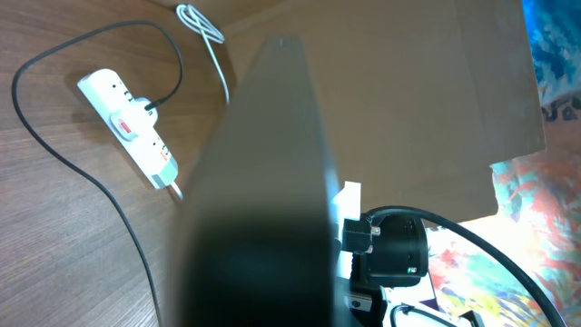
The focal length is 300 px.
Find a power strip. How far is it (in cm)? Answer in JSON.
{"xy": [130, 121], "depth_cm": 42.6}
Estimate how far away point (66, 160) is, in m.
0.375
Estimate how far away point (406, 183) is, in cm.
86.7
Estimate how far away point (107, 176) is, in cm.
42.6
